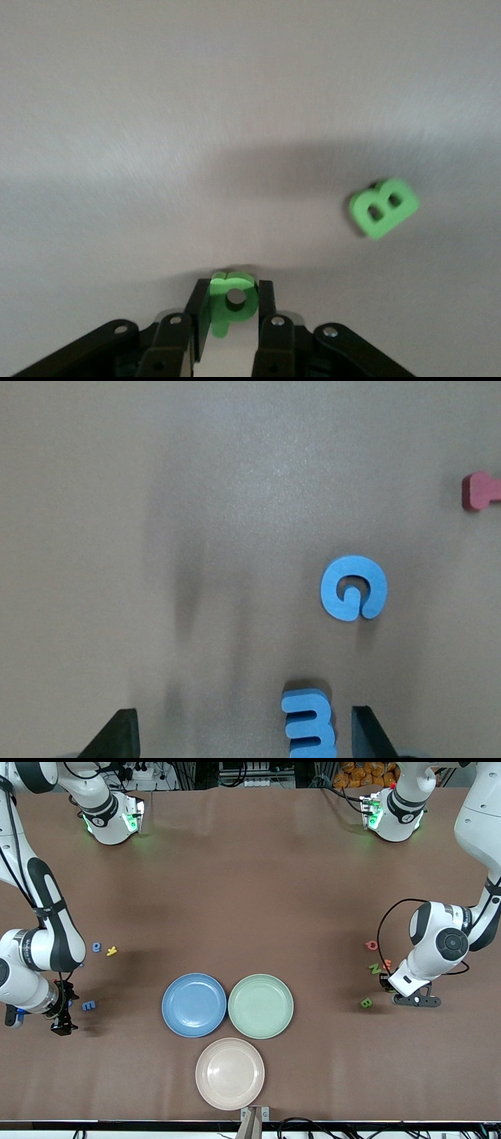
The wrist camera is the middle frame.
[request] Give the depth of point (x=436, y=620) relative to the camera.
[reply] Approximately 17 centimeters
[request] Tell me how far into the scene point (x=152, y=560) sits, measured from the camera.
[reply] Approximately 19 centimeters
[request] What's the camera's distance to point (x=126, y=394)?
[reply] Approximately 18 centimeters
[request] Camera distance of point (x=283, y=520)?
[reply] Approximately 18 centimeters
